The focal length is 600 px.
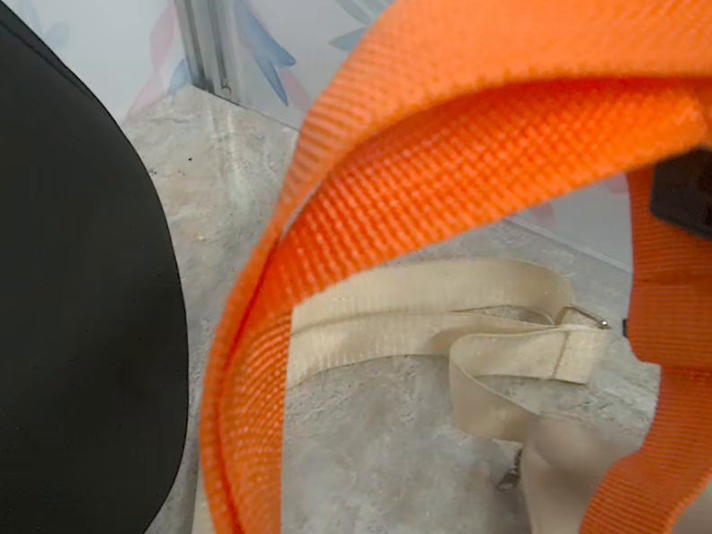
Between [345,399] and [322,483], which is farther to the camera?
[345,399]

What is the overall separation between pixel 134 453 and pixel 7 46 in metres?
0.165

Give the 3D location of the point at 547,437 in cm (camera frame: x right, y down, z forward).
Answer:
(8.1, 7.1, 27.0)

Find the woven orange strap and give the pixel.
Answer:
(497, 72)

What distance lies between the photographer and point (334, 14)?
0.491 m

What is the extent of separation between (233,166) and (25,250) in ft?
0.789

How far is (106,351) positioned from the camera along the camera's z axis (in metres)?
0.258

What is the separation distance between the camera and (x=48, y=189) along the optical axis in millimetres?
240

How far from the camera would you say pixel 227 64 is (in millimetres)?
584

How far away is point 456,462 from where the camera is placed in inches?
11.68

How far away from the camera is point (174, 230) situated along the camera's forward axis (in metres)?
0.411

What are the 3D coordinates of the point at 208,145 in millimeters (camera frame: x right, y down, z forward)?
(-122, -91, 480)

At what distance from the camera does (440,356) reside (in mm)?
341

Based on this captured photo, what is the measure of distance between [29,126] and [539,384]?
0.891 feet

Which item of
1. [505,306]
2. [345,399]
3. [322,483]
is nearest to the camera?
[322,483]

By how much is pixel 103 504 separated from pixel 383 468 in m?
0.132

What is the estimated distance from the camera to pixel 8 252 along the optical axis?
8.90 inches

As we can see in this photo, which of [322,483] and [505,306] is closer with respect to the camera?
[322,483]
